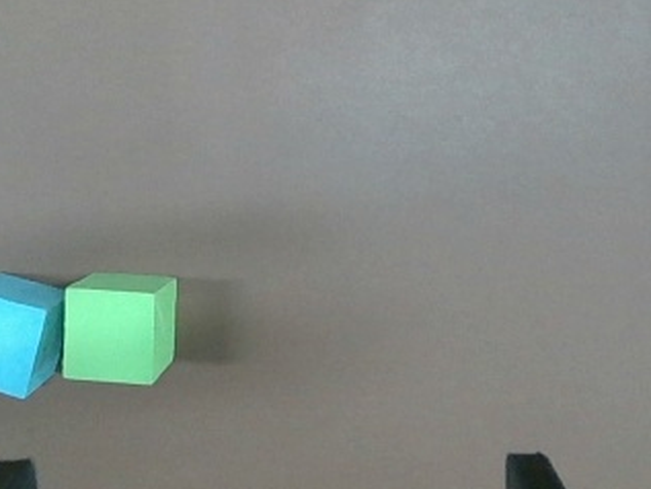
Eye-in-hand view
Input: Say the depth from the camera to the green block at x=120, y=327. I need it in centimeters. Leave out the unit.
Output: 51.2
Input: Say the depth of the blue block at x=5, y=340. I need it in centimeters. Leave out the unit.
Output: 51.6
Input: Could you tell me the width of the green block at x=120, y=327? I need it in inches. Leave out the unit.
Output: 2.8
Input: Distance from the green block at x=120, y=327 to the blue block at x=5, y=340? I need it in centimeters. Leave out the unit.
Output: 7.7
